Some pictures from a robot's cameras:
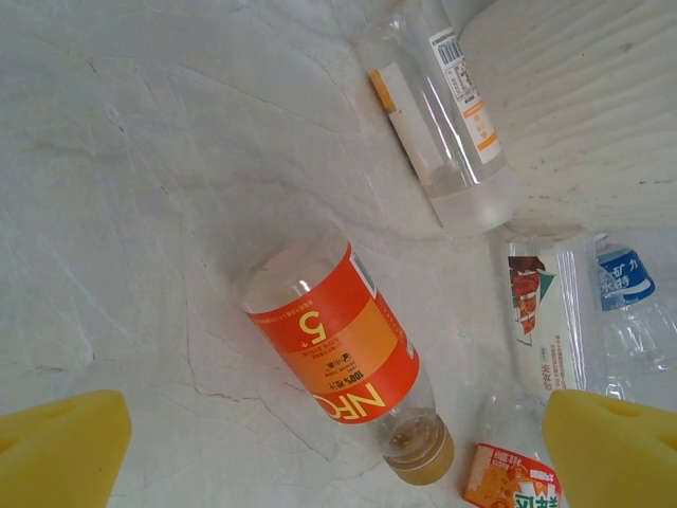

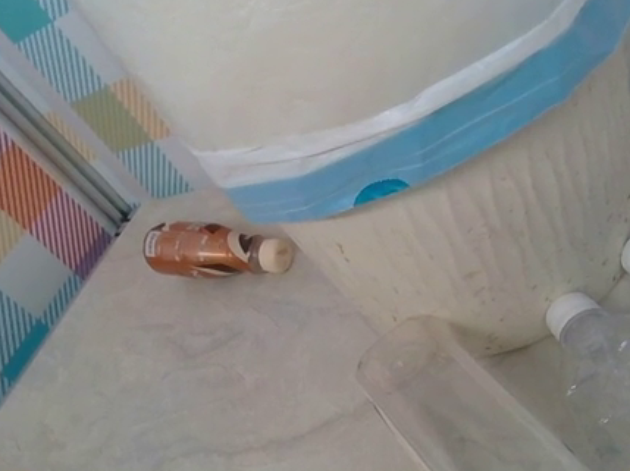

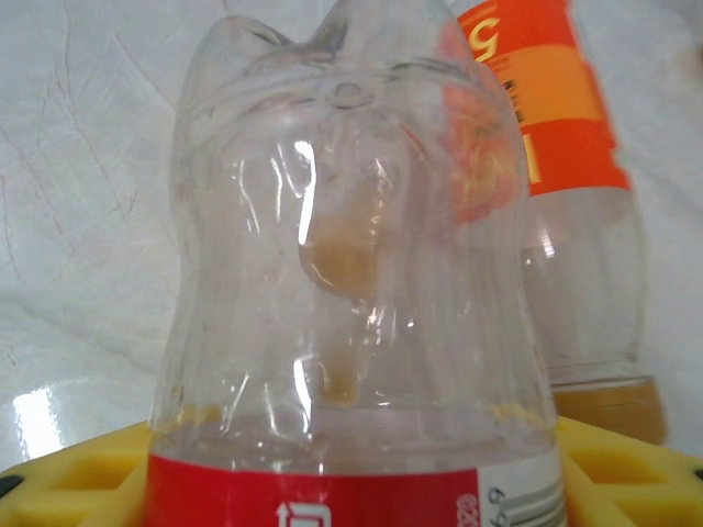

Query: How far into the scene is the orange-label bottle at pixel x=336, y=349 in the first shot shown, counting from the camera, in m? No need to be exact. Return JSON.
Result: {"value_m": 0.18}
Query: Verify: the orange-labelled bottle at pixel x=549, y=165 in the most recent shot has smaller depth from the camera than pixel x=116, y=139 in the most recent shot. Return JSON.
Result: {"value": true}
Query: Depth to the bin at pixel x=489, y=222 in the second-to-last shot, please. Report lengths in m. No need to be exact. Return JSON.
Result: {"value_m": 0.29}
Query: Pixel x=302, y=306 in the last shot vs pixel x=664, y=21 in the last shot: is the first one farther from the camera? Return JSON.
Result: {"value": false}
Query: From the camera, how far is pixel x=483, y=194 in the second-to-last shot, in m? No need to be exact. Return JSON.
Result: {"value_m": 0.28}
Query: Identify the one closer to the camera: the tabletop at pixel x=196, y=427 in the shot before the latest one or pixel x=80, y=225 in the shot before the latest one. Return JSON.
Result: {"value": "tabletop at pixel x=196, y=427 in the shot before the latest one"}
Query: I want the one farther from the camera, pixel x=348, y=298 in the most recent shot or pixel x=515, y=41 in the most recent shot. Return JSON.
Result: {"value": "pixel x=515, y=41 in the most recent shot"}
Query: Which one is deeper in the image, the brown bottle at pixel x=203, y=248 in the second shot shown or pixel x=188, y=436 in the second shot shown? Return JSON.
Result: {"value": "brown bottle at pixel x=203, y=248 in the second shot shown"}
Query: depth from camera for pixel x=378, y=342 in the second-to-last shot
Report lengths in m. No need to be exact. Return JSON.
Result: {"value_m": 0.42}
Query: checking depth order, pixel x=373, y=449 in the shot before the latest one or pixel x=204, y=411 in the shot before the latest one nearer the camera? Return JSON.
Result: {"value": "pixel x=373, y=449 in the shot before the latest one"}
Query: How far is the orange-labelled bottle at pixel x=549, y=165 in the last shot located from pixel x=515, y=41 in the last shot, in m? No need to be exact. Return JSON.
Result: {"value_m": 0.05}
